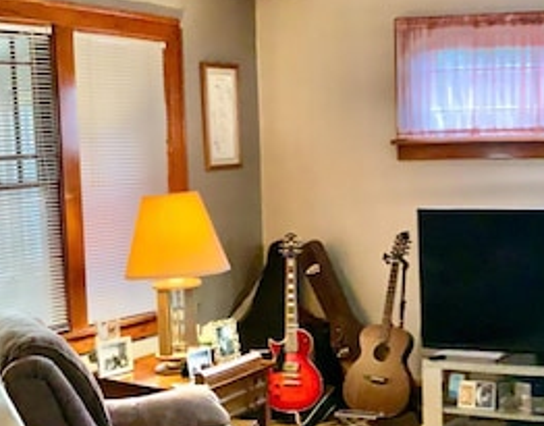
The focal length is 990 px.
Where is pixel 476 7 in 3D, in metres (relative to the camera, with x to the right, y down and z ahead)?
(1.05, -1.05, 5.13)

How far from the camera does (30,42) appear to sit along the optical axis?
4.41 meters

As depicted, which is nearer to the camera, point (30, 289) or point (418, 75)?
point (30, 289)

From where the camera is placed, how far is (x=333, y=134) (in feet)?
18.3

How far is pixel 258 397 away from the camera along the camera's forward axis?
448cm

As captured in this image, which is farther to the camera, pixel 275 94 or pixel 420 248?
pixel 275 94

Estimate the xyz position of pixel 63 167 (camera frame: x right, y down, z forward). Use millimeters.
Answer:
(-926, -200, 4521)

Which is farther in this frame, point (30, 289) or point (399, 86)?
point (399, 86)

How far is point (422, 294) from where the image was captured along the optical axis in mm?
4863

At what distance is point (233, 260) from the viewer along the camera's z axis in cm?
563

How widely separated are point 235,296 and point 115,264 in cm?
100

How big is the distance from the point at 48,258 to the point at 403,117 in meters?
2.01

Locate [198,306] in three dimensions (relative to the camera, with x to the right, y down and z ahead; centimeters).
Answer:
(-40, 51, 538)

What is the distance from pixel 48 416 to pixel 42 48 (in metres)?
2.05

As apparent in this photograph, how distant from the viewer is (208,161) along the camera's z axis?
17.7ft

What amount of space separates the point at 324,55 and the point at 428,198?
39.3 inches

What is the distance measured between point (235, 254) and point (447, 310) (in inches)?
53.6

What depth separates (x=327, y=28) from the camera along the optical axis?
5551mm

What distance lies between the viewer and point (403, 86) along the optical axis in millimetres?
5290

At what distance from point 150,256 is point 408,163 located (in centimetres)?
176

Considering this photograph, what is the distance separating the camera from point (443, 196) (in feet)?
17.3
